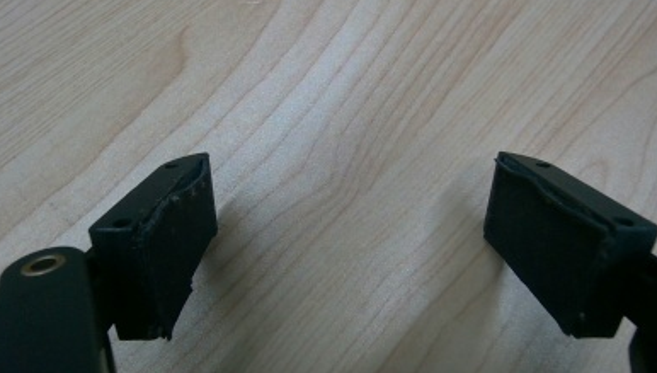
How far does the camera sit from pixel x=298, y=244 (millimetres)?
101 millimetres
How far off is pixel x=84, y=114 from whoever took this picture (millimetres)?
115 millimetres
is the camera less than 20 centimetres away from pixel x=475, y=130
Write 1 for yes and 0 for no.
1
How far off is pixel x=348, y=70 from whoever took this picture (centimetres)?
12.2 centimetres
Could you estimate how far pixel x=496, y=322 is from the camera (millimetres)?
94 millimetres
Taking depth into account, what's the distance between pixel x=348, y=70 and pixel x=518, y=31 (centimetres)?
6.2 centimetres
